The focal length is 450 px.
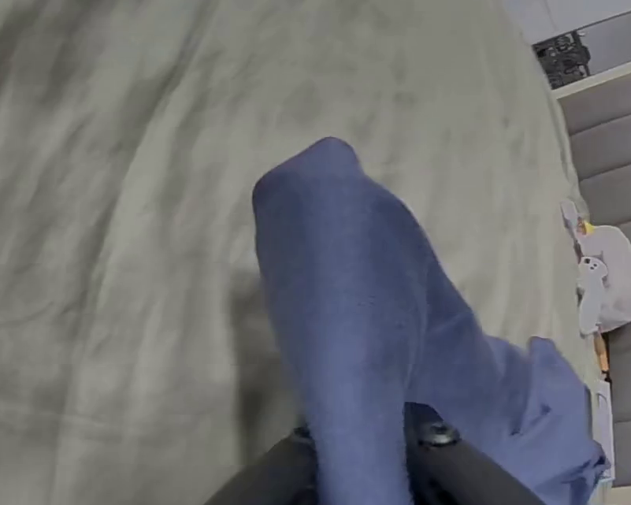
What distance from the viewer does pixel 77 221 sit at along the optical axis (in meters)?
0.118

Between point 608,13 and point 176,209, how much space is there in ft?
10.028

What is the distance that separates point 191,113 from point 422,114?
0.225m

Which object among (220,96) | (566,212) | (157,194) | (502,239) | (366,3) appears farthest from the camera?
(566,212)

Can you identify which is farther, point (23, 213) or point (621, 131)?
point (621, 131)

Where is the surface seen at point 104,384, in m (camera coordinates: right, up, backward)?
(-0.060, -0.038, -0.116)

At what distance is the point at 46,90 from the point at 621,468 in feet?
3.615

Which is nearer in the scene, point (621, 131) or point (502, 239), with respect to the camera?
point (502, 239)

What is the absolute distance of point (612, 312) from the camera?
2.548ft

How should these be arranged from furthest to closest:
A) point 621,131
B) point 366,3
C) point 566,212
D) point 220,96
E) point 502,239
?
point 621,131
point 566,212
point 502,239
point 366,3
point 220,96

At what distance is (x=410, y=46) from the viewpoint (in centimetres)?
34.6

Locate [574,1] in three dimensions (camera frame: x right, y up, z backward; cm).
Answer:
(172.6, 170.5, -235.5)

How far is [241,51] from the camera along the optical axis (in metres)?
0.182

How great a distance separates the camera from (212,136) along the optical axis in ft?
0.534

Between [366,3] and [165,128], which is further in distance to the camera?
[366,3]

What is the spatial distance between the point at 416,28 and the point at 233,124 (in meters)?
0.278

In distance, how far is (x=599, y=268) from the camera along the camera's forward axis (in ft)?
2.618

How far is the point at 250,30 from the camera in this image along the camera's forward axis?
0.189m

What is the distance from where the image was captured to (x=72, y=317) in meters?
0.113

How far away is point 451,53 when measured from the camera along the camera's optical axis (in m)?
0.442

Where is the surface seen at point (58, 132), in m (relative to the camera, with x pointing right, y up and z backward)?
(-0.076, 0.033, -0.115)

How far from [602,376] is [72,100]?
1.023m
